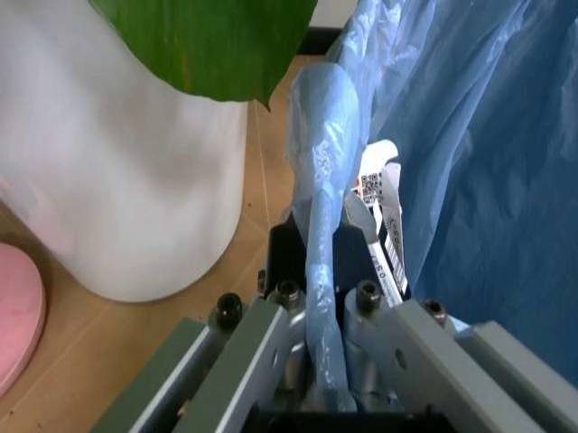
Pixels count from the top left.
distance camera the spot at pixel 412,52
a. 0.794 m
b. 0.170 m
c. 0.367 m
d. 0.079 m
b
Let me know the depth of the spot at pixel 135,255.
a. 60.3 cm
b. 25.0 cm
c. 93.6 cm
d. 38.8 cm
d
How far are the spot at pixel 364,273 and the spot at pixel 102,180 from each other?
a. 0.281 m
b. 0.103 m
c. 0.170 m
a
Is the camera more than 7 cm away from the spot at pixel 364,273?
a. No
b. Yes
b
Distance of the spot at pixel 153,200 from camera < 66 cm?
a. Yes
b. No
a
